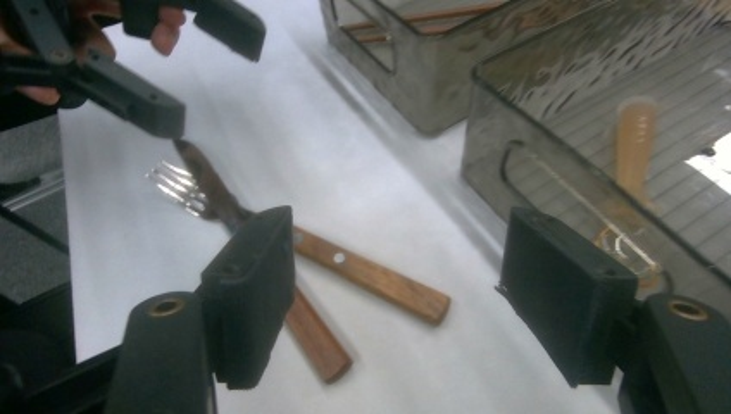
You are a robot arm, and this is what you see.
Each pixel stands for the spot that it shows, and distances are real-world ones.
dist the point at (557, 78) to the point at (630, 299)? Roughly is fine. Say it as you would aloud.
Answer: nineteen centimetres
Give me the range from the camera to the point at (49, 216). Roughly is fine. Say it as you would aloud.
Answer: one hundred eight centimetres
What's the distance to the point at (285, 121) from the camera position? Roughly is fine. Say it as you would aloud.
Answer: twenty-eight centimetres
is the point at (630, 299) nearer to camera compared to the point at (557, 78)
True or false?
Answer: true
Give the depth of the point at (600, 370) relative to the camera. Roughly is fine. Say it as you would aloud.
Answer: seven centimetres
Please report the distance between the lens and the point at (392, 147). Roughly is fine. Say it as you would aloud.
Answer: twenty-six centimetres
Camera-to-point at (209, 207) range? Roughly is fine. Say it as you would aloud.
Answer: twenty-four centimetres
